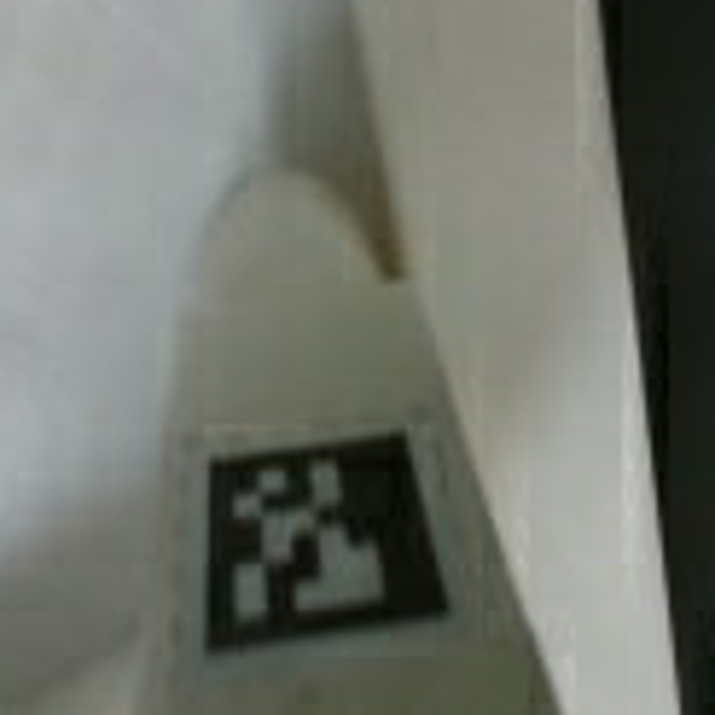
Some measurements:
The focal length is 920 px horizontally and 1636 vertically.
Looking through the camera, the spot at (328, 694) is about 75 millimetres away.
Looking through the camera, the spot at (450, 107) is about 120 millimetres away.
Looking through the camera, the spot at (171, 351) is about 149 millimetres away.
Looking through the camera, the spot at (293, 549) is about 87 millimetres away.
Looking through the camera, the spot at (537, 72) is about 120 millimetres away.
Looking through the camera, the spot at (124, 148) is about 141 millimetres away.
